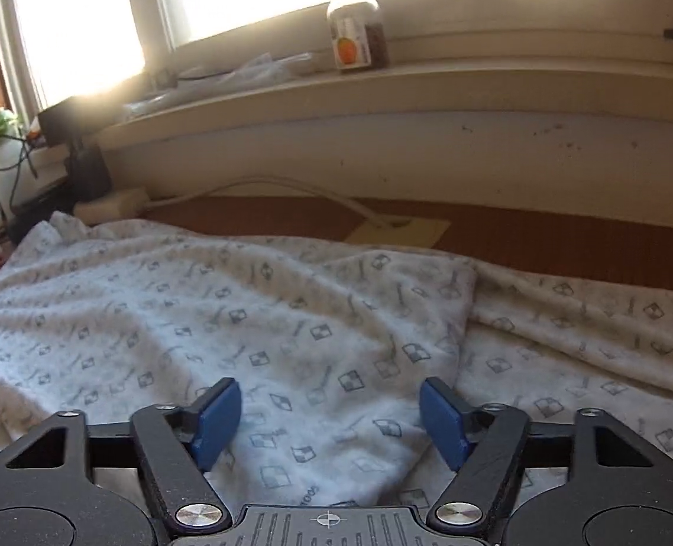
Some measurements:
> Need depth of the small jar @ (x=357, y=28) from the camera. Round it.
33 centimeters
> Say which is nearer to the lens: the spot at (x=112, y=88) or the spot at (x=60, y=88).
the spot at (x=112, y=88)
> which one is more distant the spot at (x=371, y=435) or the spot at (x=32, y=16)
the spot at (x=32, y=16)
